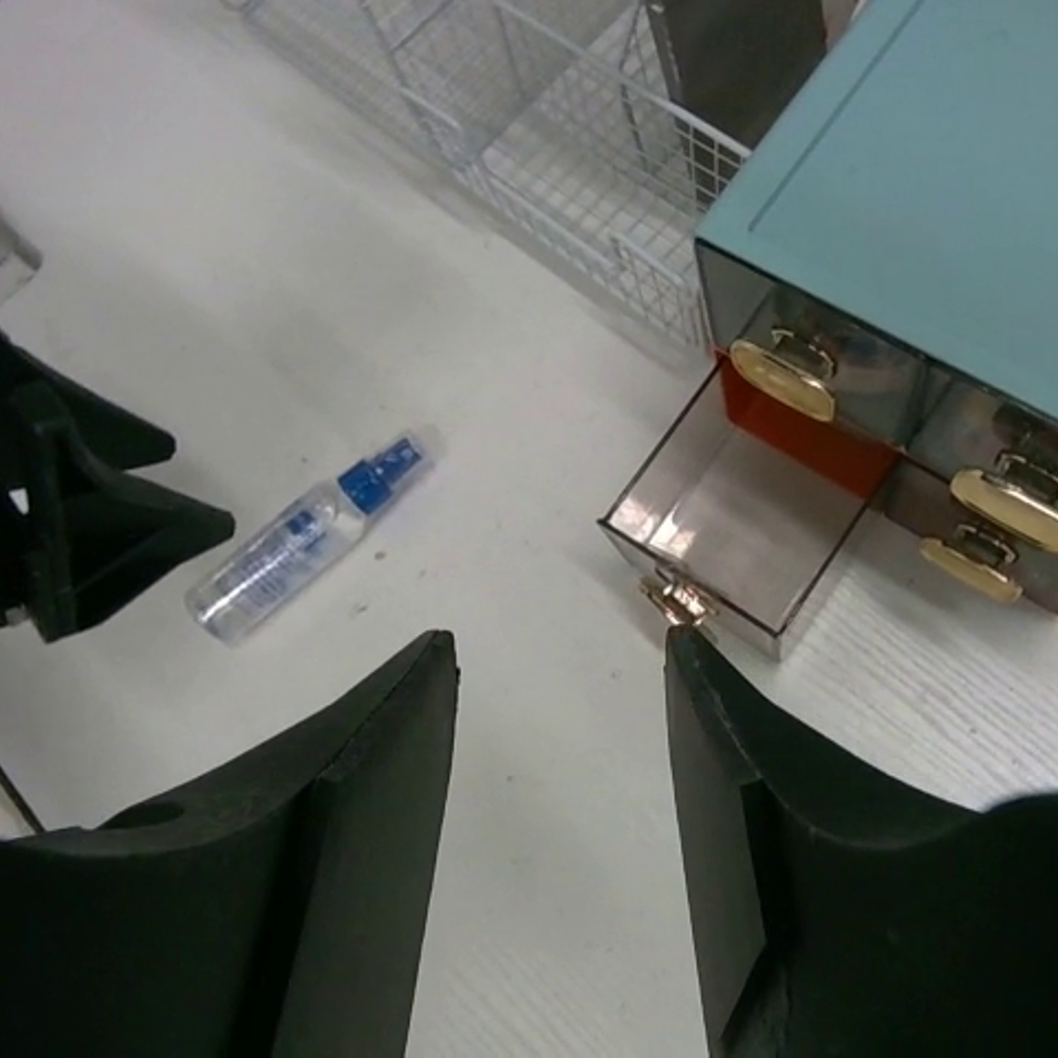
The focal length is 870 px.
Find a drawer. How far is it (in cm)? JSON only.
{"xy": [1039, 479], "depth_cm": 24.7}
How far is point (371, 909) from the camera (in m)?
0.086
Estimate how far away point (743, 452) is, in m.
0.395
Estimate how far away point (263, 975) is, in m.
0.060
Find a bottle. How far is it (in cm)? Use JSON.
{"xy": [300, 545], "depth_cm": 42.4}
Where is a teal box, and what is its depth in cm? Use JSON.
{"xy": [999, 247], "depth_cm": 24.2}
